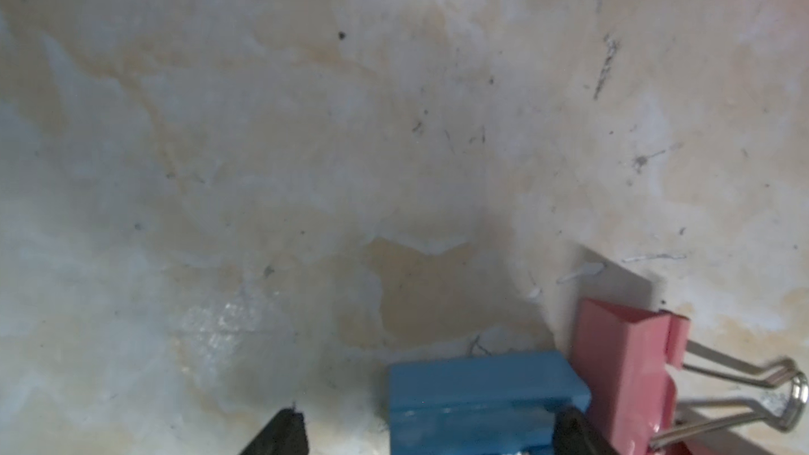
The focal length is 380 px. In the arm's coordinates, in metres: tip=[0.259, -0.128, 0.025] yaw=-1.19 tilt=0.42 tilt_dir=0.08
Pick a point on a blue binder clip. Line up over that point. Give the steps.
Blue binder clip: at (477, 411)
Spot straight below the gripper: (437, 425)
Gap right in the image ≈ 0.010 m
Gap up in the image ≈ 0.004 m
Image right, in the arm's axes = (cos(yaw), sin(yaw)) = (cos(-1.19), sin(-1.19)) = (0.372, -0.928)
Image up, in the arm's axes = (-sin(yaw), cos(yaw)) = (0.928, 0.372)
Move = gap right × image right + gap up × image up = 0.010 × (0.372, -0.928) + 0.004 × (0.928, 0.372) = (0.007, -0.008) m
Target = tip + move = (0.259, -0.128) + (0.007, -0.008) = (0.266, -0.136) m
Distance to move = √(0.007² + (-0.008)²) = 0.011 m
Lined up before moving (within 0.02 m)? 0.011 < 0.02, so yes
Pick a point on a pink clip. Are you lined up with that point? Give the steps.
Pink clip: at (624, 369)
Spot straight below the gripper: (437, 425)
Gap right in the image ≈ 0.049 m
Gap up in the image ≈ 0.012 m
Image right, in the arm's axes = (cos(yaw), sin(yaw)) = (cos(-1.19), sin(-1.19)) = (0.372, -0.928)
Image up, in the arm's axes = (-sin(yaw), cos(yaw)) = (0.928, 0.372)
Move = gap right × image right + gap up × image up = 0.049 × (0.372, -0.928) + 0.012 × (0.928, 0.372) = (0.029, -0.041) m
Target = tip + move = (0.259, -0.128) + (0.029, -0.041) = (0.288, -0.169) m
Distance to move = √(0.029² + (-0.041)²) = 0.050 m
Lined up (within 0.02 m)? 0.050 ≥ 0.02, so no
